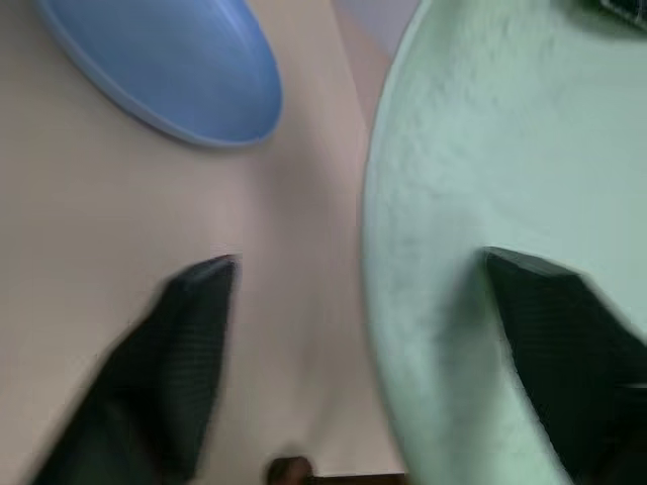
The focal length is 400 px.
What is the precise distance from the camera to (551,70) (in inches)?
4.64

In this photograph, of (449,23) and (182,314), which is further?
(449,23)

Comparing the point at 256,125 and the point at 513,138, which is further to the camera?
the point at 256,125

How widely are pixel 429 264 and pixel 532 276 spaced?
23 millimetres

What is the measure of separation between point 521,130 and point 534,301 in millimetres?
59

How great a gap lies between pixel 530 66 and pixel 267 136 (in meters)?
0.219

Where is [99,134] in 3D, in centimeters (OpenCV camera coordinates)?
(-11.3, -5.5, 20.5)

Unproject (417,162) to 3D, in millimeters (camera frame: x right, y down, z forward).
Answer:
(24, -19, 95)

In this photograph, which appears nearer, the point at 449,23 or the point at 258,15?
the point at 449,23

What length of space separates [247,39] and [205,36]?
0.040 metres

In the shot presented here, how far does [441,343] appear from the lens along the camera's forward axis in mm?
95

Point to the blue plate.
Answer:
(172, 71)

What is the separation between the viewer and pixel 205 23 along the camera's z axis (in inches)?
12.11

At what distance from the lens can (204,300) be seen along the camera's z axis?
0.078 m

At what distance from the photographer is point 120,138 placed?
21.4cm

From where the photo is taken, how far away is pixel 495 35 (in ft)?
0.354

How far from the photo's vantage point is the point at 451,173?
0.102 m

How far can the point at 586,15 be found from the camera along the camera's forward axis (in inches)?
4.78
